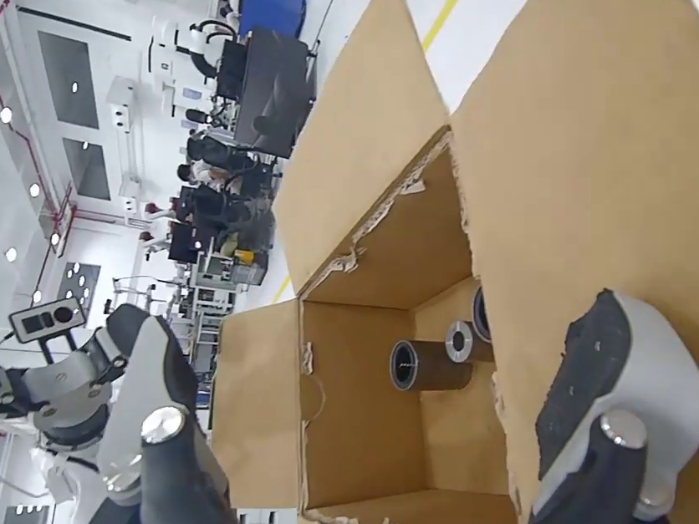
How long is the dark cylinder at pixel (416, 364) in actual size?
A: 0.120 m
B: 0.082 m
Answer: B: 0.082 m
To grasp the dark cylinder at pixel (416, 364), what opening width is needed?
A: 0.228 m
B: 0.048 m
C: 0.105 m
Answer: B: 0.048 m
